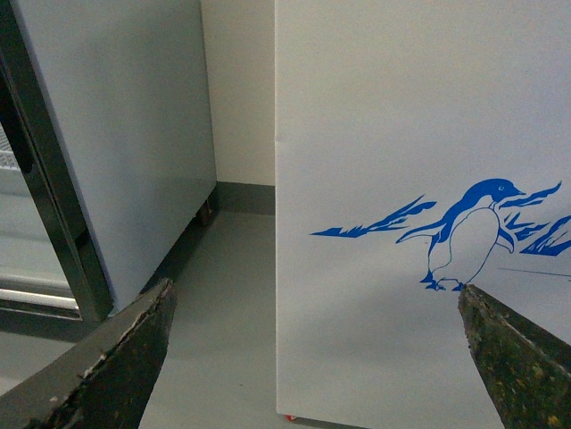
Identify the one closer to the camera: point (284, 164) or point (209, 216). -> Point (284, 164)
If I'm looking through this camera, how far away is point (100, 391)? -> Approx. 6.6 centimetres
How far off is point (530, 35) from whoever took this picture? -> Approx. 25.3 centimetres
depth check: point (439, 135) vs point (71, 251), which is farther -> Point (71, 251)
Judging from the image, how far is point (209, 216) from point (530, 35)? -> Approx. 101.3 centimetres
